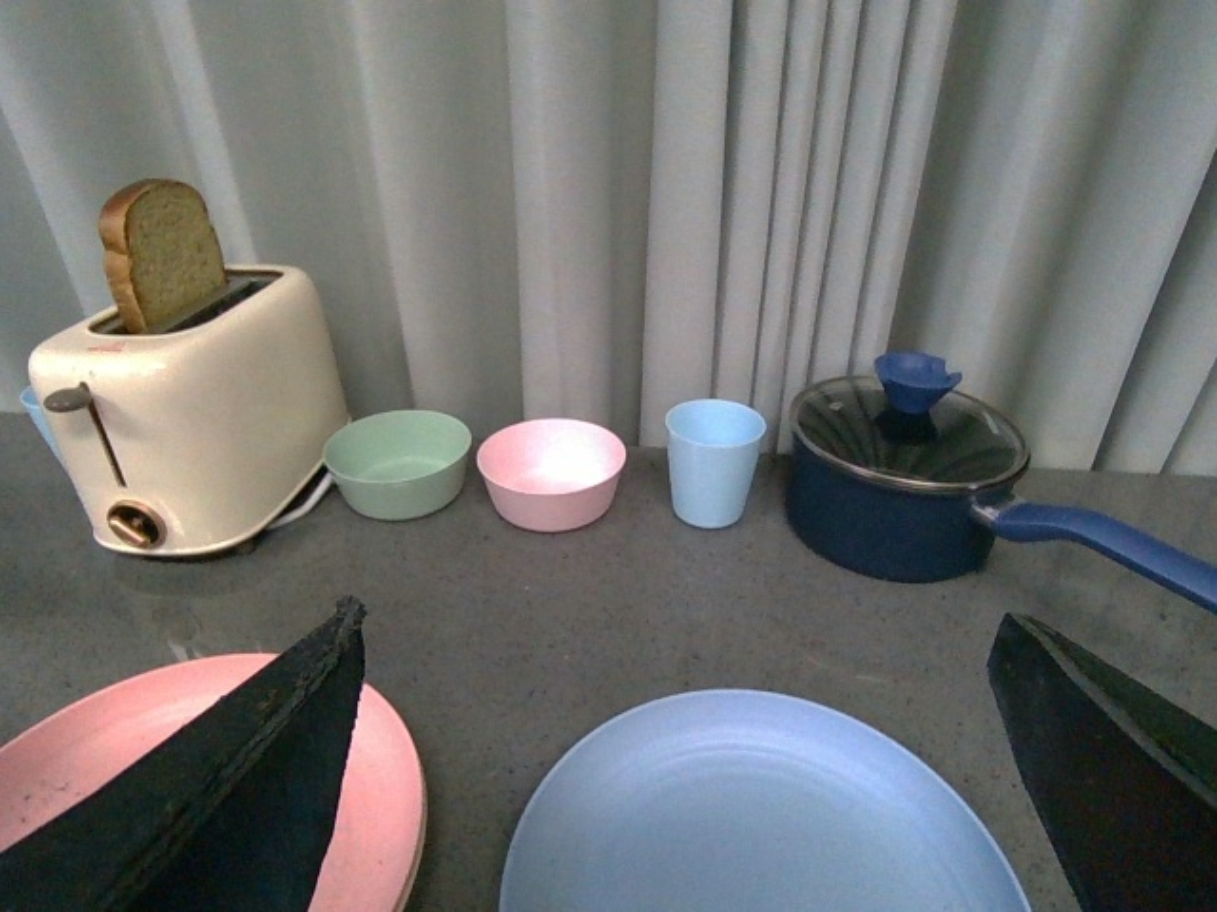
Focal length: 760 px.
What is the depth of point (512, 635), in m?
0.488
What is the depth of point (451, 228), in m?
0.626
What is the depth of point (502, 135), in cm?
59.7
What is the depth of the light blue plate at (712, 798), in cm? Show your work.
Real span ≈ 20.6 cm
Edges: (531, 800), (961, 800)
Span in pixels = 961 − 531 = 430 px
Distance = focal length × real span ÷ span in pixels = 760 × 20.6 ÷ 430 = 36.4 cm
